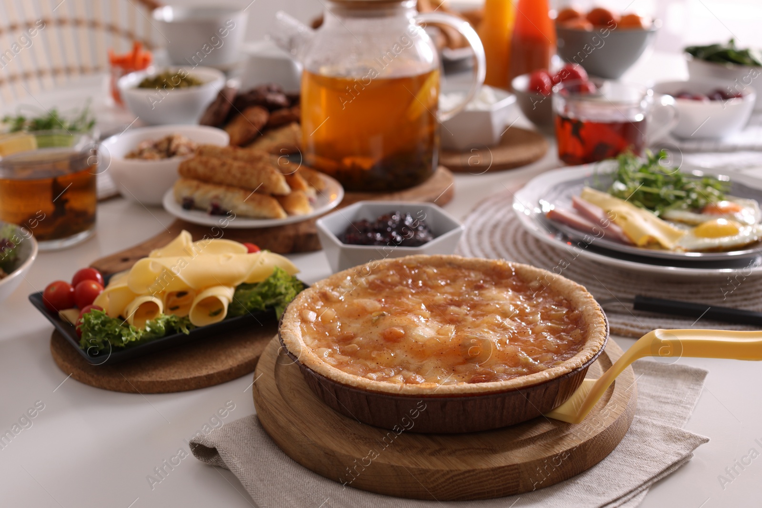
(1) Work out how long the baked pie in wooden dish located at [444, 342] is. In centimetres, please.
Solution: ~23.5 cm.
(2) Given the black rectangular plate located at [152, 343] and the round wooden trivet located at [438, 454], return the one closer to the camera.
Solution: The round wooden trivet.
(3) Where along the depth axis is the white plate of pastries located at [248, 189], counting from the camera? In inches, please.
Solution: ~41.1 in.
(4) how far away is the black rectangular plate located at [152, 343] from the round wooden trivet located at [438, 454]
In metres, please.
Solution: ~0.253 m.
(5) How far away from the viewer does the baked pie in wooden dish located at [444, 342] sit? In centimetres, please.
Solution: ~74.6 cm.
